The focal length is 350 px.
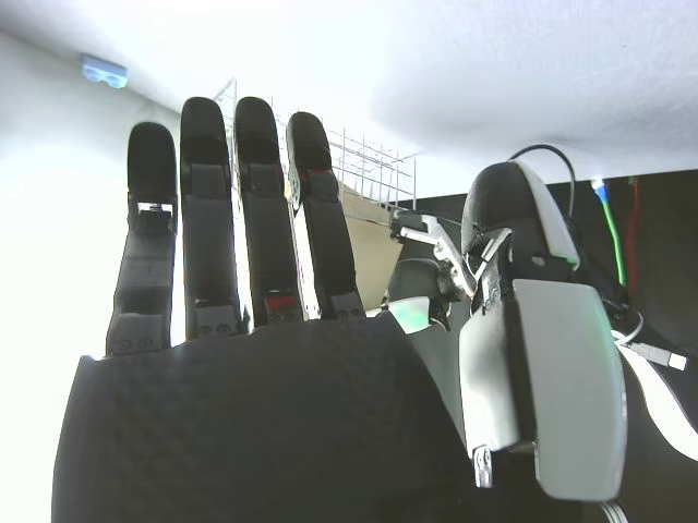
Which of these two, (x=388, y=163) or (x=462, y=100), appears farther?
(x=388, y=163)

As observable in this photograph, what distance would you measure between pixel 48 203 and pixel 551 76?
0.423m

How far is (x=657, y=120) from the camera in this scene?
1.061 feet

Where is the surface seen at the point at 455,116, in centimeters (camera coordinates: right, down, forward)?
(10.5, -16.7, 34.7)

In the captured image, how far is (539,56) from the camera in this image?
25.7cm

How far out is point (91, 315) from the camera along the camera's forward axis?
0.967 ft

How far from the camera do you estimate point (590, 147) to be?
38.9 cm

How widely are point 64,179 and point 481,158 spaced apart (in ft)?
1.440

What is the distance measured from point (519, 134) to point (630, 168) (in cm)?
18.7

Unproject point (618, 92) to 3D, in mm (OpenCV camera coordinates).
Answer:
(233, -165, 288)

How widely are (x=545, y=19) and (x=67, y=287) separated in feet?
1.356

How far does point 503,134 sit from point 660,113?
14.3cm

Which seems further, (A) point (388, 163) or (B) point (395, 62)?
(A) point (388, 163)

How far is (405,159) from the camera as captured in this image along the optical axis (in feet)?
1.465

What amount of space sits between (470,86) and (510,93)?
38 millimetres

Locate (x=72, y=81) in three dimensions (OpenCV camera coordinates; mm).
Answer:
(-232, -167, 274)

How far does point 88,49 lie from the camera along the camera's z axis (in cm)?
26.3

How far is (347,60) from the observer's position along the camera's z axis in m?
0.277

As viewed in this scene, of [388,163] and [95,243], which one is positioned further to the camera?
[388,163]

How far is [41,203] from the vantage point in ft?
0.860

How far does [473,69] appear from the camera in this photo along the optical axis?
27.8cm
